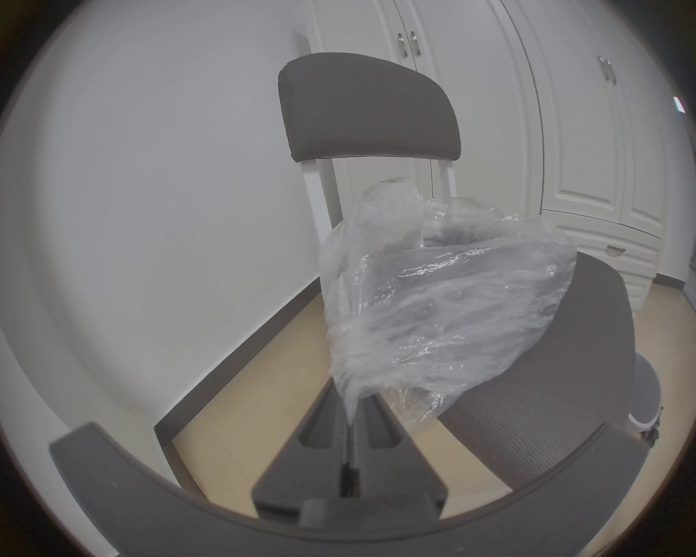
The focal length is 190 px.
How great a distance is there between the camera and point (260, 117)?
1.876 ft

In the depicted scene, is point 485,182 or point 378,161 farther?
point 378,161

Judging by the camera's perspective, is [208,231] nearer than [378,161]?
Yes

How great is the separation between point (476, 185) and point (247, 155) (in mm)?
839

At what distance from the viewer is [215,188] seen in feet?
1.68

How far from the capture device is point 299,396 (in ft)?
1.77

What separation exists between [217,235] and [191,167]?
0.792 feet

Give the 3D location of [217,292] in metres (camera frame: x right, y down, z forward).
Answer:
(-0.453, 0.044, 0.574)

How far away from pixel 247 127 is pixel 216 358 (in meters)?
0.88

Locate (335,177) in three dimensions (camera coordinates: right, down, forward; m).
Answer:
(-0.053, -0.456, 0.777)

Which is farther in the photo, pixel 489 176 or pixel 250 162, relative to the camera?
pixel 250 162

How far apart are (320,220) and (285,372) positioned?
58.9cm

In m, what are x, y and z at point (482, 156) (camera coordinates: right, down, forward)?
(0.445, -0.404, 0.465)

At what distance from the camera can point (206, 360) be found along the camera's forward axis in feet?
1.76

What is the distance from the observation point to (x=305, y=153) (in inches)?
9.07

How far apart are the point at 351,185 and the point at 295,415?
870 millimetres

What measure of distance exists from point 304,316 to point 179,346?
1.847 ft

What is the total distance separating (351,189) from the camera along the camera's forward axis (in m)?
0.76

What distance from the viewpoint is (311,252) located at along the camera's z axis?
3.253ft

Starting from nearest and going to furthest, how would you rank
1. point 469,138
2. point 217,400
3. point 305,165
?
point 305,165 → point 469,138 → point 217,400

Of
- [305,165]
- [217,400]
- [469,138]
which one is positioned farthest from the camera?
[217,400]

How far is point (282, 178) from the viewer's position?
752 mm

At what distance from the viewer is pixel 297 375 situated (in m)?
0.61
